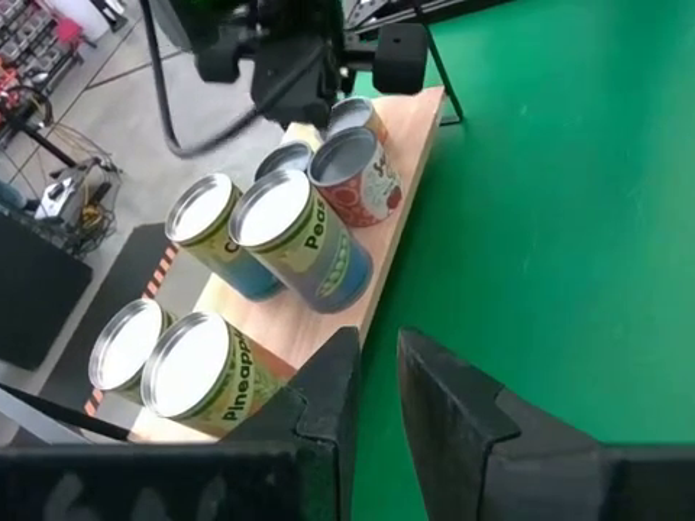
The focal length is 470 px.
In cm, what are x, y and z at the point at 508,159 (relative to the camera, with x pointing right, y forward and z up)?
(14.6, 42.9, 9.1)

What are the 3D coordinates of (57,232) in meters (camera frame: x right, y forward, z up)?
(-1.776, 2.804, 0.173)

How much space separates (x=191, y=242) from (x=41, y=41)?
19.981ft

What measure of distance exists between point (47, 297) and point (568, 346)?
8.637 feet

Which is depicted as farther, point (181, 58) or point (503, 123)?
point (181, 58)

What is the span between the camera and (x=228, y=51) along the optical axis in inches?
14.14

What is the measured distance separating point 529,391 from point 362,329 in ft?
0.393

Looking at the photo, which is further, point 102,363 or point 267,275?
point 267,275

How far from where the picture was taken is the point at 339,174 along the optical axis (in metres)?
0.381

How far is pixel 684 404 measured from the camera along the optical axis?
265mm

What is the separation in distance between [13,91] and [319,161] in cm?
367.9

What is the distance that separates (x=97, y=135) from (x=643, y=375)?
4.265m

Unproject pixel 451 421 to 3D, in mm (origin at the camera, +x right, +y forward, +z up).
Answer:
(15, 70, -24)

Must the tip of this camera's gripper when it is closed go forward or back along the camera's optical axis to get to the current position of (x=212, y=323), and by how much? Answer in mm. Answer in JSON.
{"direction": "forward", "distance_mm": 171}

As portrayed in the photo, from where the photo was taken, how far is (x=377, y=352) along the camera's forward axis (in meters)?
0.381

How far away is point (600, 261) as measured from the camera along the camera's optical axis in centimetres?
33.6

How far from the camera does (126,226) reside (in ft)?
8.711

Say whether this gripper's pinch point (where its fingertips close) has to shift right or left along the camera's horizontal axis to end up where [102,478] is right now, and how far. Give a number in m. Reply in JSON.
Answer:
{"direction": "left", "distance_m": 0.026}

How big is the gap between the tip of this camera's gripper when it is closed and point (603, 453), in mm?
74

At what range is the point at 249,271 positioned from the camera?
387 millimetres

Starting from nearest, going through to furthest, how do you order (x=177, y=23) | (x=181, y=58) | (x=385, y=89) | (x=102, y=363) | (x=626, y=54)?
(x=177, y=23) < (x=102, y=363) < (x=385, y=89) < (x=626, y=54) < (x=181, y=58)

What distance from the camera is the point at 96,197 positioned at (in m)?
3.031

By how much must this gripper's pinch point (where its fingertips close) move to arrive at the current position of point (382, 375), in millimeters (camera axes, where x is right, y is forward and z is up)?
(20, 257, -70)

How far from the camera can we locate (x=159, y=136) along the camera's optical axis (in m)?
3.143

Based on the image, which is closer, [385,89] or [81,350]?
[385,89]

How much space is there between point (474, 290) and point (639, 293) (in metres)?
0.111

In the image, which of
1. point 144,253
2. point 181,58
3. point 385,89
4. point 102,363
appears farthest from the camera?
point 181,58
